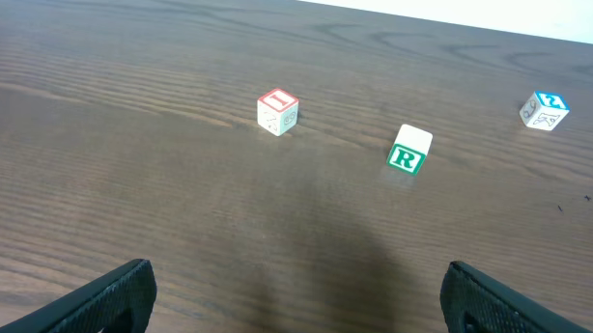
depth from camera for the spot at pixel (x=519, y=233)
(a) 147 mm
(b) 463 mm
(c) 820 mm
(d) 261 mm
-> d
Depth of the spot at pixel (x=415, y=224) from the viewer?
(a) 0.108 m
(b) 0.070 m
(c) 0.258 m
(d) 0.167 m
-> c
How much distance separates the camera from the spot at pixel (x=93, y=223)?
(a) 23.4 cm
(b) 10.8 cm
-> a
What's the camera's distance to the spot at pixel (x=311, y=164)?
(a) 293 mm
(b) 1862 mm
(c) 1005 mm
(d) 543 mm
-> a
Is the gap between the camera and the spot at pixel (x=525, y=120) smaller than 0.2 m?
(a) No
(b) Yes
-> a
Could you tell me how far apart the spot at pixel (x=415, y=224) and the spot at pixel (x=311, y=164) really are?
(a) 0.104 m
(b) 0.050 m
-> a
